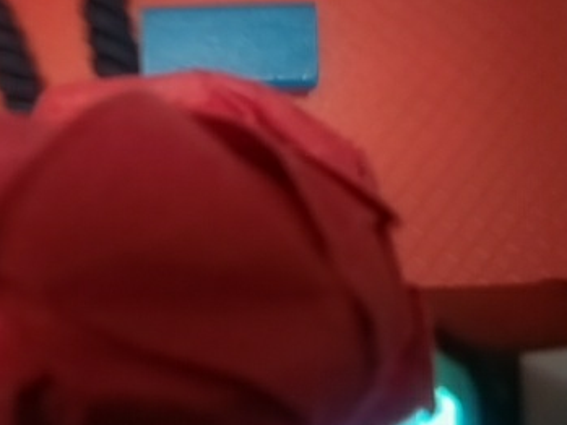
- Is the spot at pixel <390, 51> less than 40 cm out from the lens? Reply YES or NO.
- YES
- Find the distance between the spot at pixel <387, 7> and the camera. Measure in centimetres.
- 21 cm
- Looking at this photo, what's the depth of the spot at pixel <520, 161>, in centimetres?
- 22 cm
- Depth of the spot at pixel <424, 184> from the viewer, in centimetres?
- 21 cm
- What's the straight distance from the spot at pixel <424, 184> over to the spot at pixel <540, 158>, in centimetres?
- 5 cm
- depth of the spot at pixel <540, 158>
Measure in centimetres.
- 22 cm
